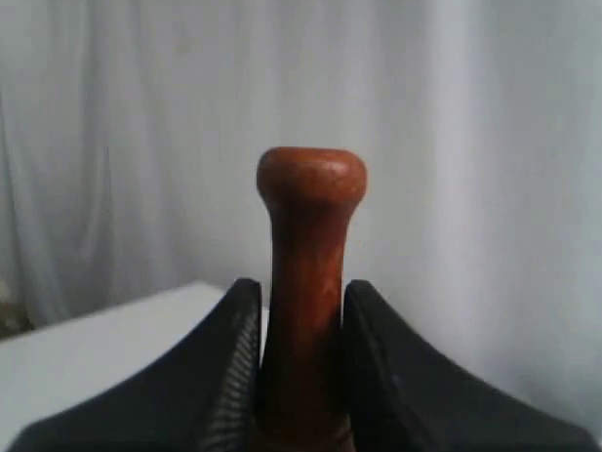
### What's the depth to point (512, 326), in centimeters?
64.5

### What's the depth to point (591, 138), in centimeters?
55.6

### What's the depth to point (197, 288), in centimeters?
98.3

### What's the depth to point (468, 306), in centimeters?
67.7

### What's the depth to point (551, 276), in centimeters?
60.7

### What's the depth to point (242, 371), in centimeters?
9.2

